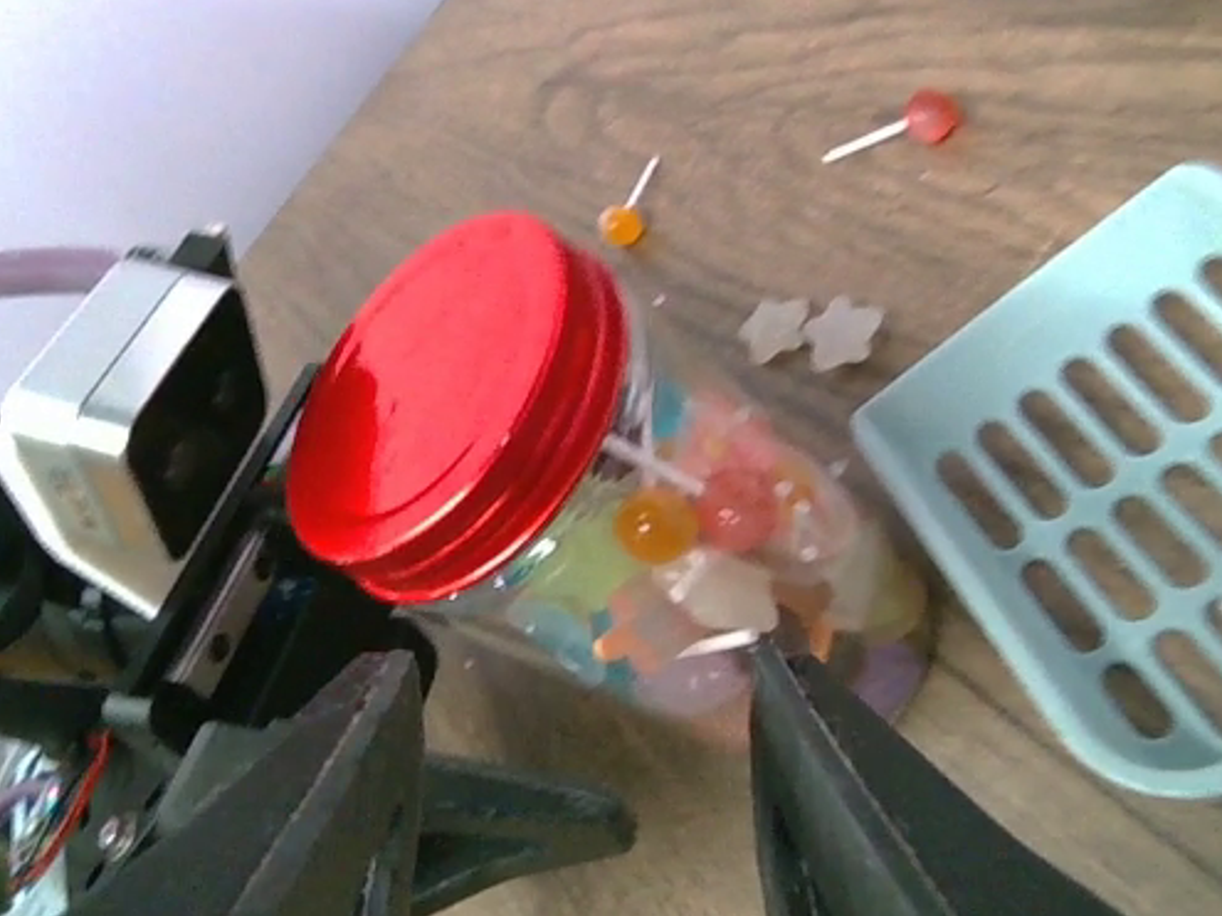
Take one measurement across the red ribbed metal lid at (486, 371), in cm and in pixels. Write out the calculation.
Real span ≈ 5.7 cm
Edge pixels: (348, 570), (573, 248)
Apparent span = √((573 - 348)² + (570 - 248)²) = 393 px
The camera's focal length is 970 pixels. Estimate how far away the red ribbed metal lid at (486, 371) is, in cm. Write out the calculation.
Distance from the camera = focal length × real span / apparent span = 970 × 5.7 / 393 = 14.1 cm
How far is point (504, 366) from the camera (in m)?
0.136
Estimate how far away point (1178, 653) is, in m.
0.170
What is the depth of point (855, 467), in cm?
23.5
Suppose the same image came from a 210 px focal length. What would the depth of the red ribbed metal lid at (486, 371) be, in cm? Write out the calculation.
Distance from the camera = focal length × real span / apparent span = 210 × 5.7 / 393 = 3.0 cm
